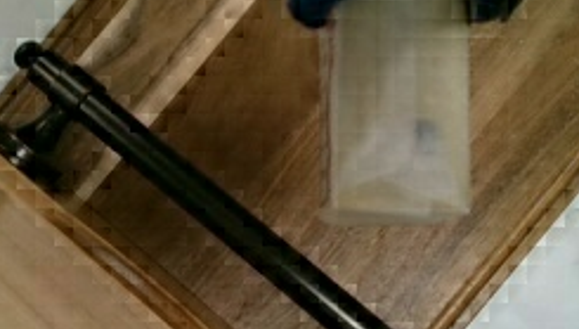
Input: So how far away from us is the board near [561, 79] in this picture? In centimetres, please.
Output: It's 45 cm away.
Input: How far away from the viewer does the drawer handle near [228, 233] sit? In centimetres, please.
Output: The drawer handle near [228, 233] sits about 38 cm away.
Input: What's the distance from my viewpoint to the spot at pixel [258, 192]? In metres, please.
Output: It's 0.45 m away.
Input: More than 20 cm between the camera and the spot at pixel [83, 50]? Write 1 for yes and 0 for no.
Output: 1
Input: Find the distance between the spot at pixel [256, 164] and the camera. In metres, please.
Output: Depth: 0.45 m.
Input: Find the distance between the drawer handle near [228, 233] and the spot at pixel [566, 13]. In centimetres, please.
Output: Roughly 25 cm in a straight line.
